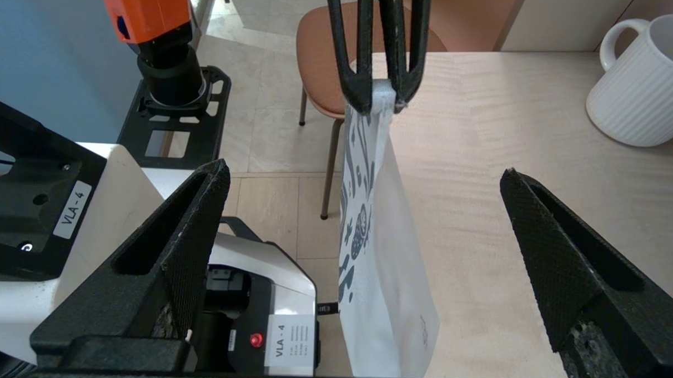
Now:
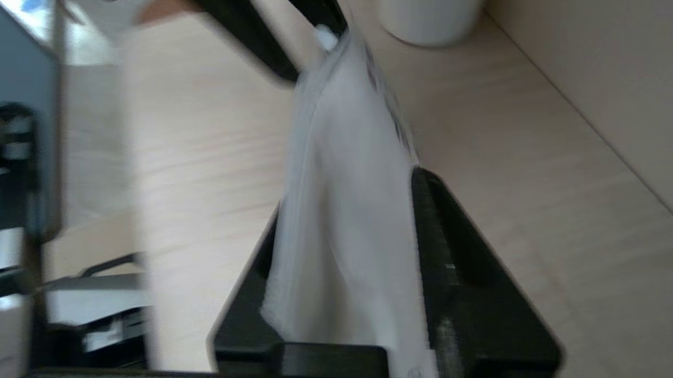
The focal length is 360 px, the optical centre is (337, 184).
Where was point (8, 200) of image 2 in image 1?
[203, 147]
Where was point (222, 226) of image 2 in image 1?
[444, 235]
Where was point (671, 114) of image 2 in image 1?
out of view
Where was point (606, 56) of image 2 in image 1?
out of view
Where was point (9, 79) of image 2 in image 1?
hidden
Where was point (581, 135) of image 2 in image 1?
out of view
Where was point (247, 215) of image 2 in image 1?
[465, 233]
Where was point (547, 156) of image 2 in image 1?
out of view
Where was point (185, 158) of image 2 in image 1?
[411, 171]
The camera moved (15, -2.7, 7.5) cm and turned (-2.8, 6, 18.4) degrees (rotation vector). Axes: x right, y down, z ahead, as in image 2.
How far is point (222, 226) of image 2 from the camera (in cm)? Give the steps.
Same point in image 1: (444, 235)
Lens distortion: small
With the camera's turn undone = (444, 235) rotated by (2.8, -6, -18.4) degrees = (412, 187)
Parallax in x = 412 - 222 = 190 px
Pixels from centre = 412 - 337 = 75 px
Depth = (focal length · move right - pixels from centre · move ahead) / parallax = (360 · 15 - 75 · 7.5) / 190 = (5400 - 562.5) / 190 = 4837.5 / 190 = 25.5 cm
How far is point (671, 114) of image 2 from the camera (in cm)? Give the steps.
Same point in image 1: out of view, so can't triangulate
Estimated depth ≈ 22.1 cm
